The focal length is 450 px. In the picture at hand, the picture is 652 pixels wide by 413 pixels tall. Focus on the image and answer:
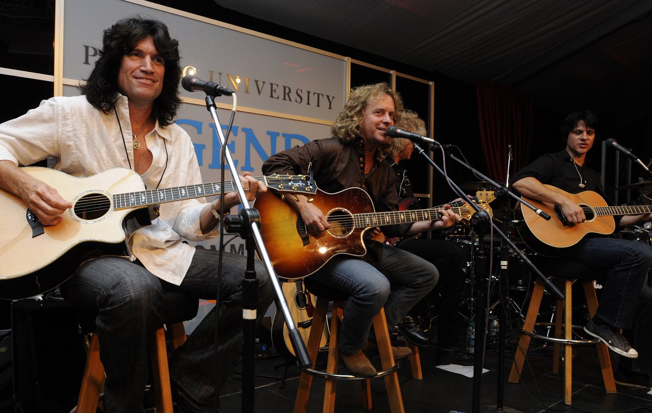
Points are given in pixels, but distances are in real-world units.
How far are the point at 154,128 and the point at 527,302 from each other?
16.2 feet

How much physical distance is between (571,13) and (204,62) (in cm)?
406

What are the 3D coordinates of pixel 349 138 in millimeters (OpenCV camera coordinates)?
(144, -413, 2754)

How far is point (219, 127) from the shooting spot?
1.57m

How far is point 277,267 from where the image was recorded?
2205 mm

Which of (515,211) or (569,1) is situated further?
(569,1)

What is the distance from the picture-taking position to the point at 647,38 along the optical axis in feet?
18.7

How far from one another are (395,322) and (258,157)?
205 centimetres

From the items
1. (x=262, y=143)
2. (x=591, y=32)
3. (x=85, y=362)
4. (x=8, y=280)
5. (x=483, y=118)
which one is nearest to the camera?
(x=8, y=280)

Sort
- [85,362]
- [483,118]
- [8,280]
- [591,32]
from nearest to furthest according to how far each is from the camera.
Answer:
[8,280] < [85,362] < [591,32] < [483,118]

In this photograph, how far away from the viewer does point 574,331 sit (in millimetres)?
4684

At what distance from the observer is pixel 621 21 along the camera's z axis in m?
5.23

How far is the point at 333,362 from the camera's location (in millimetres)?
2238

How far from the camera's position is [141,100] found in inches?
85.7

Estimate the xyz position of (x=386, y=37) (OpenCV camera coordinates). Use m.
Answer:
(0.75, -2.09, 5.56)

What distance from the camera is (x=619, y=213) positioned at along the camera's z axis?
131 inches

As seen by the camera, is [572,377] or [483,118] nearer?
[572,377]

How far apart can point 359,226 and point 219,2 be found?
11.2 ft

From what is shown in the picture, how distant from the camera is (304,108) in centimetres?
446

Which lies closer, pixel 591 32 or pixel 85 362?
pixel 85 362

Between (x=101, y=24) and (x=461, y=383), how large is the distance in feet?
12.1

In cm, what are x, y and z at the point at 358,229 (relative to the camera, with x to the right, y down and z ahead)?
(18, 13, 247)

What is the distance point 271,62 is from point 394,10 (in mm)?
1555
